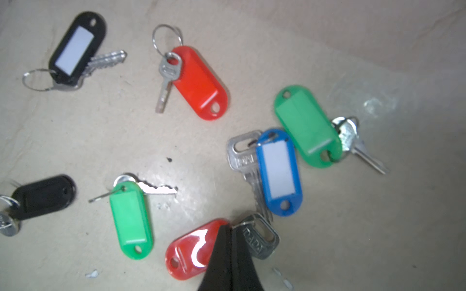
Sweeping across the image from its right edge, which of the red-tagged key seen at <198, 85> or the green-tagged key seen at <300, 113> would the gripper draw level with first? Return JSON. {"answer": "the green-tagged key"}
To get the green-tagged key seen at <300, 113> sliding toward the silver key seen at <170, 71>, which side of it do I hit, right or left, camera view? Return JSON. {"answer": "right"}
